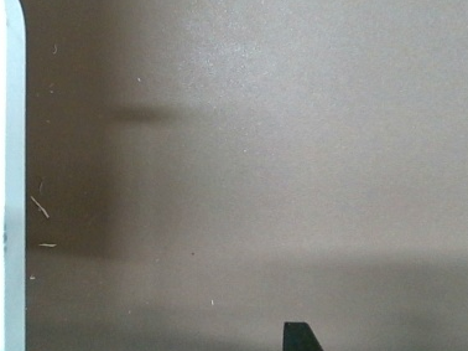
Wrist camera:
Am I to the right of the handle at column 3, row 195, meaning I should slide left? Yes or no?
Yes

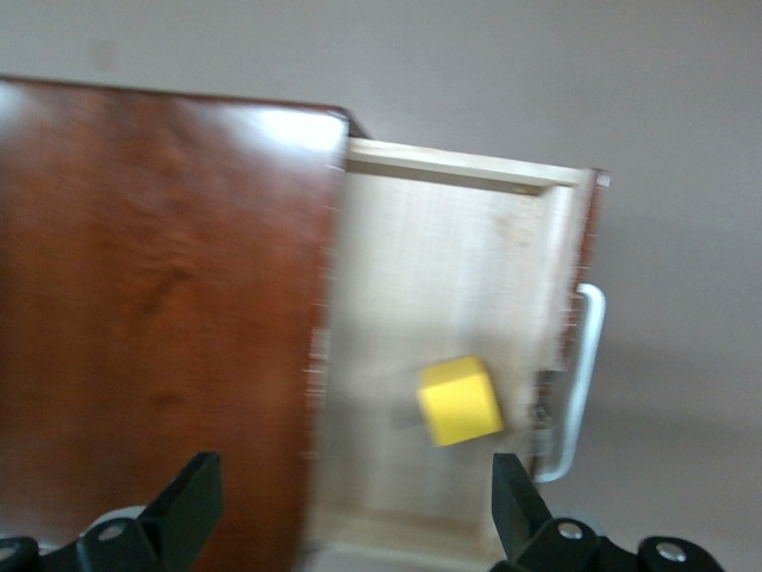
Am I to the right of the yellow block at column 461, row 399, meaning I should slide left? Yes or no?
No

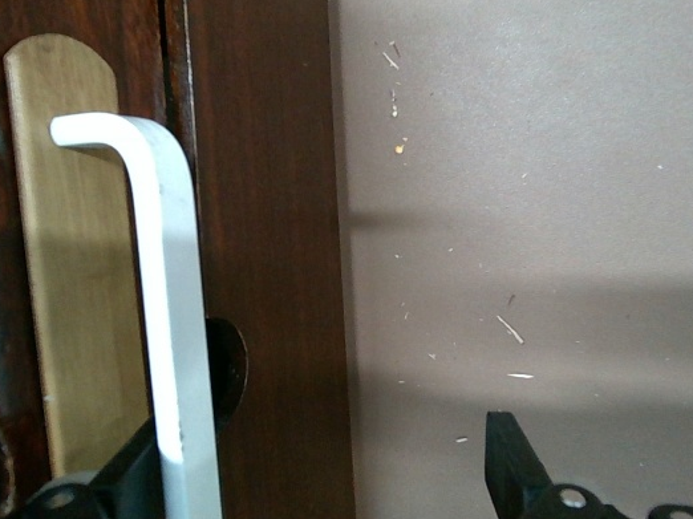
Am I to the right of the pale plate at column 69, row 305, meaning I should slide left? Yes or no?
Yes

